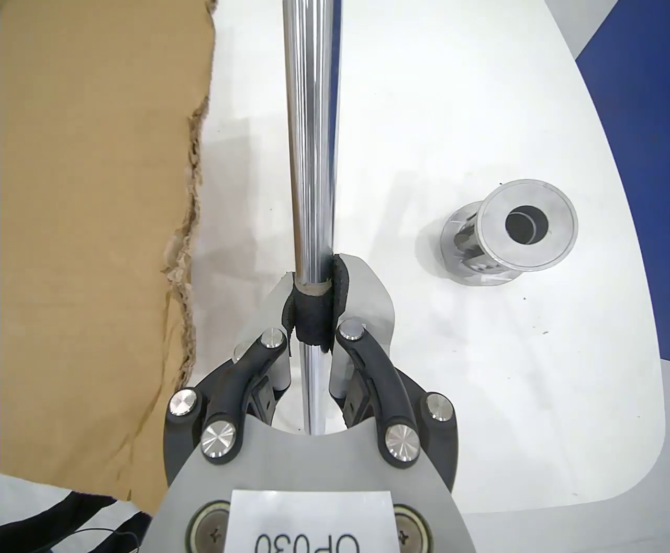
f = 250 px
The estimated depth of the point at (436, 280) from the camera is 648 mm.
